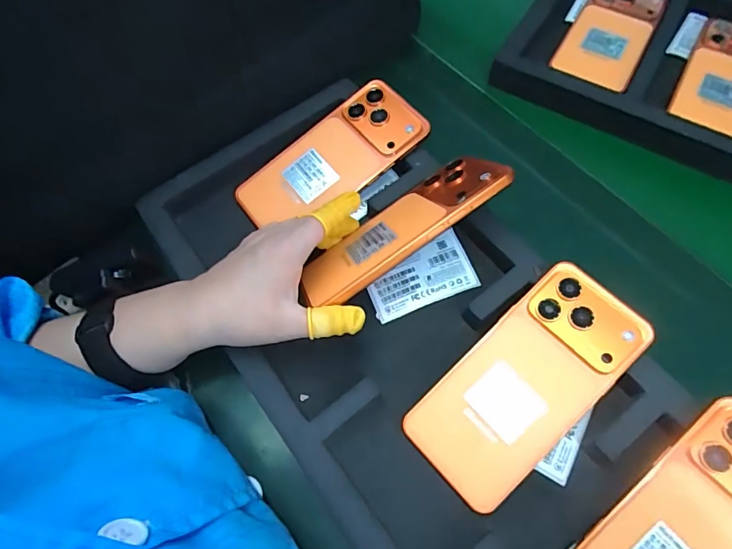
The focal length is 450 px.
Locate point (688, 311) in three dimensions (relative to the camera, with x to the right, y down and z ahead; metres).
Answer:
(0.247, 0.029, 0.343)

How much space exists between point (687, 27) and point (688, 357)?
0.358 meters

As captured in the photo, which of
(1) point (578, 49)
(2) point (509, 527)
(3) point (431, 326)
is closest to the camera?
(2) point (509, 527)

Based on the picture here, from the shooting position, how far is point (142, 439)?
9.37 inches

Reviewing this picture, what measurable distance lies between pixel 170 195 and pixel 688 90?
48.0cm

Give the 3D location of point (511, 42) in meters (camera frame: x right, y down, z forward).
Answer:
(0.139, -0.222, 0.430)

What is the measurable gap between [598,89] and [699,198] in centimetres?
14.0

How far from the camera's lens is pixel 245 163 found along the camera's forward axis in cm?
38.7

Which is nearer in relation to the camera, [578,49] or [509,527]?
[509,527]

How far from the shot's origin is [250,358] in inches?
12.04

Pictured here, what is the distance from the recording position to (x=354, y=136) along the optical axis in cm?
38.3

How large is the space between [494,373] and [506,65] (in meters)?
0.302

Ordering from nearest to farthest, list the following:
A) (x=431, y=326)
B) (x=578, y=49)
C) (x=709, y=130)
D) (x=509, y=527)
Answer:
(x=509, y=527)
(x=431, y=326)
(x=709, y=130)
(x=578, y=49)

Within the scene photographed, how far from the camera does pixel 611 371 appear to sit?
0.944ft

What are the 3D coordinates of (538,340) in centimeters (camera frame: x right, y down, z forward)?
(11.6, 4.4, 30.1)

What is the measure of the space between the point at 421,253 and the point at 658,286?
0.189 m

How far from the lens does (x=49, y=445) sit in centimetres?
20.8

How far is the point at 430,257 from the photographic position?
35.5 centimetres

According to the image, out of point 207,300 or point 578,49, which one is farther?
point 578,49

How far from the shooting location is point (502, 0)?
0.775m

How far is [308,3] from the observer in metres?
0.367

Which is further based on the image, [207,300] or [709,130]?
[709,130]

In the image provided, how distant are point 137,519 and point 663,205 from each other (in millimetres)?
506
